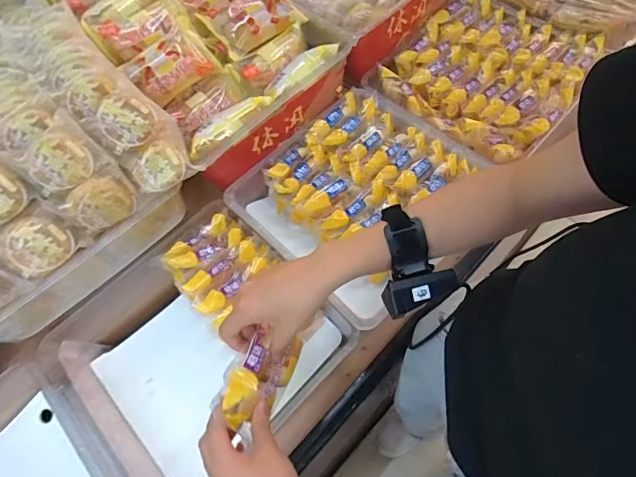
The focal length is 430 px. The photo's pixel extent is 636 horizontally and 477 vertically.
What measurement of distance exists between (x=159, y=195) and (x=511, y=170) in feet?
1.341

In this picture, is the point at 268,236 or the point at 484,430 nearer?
the point at 484,430

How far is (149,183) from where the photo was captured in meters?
0.532

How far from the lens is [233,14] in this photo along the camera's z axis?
612mm

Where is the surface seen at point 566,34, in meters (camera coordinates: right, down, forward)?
(0.431, -0.353, 0.679)

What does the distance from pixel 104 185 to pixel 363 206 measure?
12.55 inches

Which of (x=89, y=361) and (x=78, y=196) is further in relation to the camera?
(x=89, y=361)

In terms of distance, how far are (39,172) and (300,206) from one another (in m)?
0.299

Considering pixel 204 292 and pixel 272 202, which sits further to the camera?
pixel 272 202

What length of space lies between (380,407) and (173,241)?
0.782 m

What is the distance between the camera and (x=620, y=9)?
0.687 meters

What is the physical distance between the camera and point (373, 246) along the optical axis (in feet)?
1.295

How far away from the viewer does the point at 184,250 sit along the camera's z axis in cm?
60.5

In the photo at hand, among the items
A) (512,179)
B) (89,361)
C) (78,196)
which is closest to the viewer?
(512,179)

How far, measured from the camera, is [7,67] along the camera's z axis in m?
0.528

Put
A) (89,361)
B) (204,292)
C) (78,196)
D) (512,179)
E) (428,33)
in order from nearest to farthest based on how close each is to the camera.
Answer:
1. (512,179)
2. (78,196)
3. (204,292)
4. (89,361)
5. (428,33)

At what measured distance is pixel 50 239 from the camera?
1.646ft

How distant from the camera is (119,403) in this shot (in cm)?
62.0

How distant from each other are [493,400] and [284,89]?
0.469 metres

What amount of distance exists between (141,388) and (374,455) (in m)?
0.771

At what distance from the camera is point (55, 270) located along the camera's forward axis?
1.699ft

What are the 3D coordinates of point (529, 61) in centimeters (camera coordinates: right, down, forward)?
(35.2, -29.5, 66.3)

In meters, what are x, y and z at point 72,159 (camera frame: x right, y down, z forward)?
(-0.266, -0.088, 0.487)
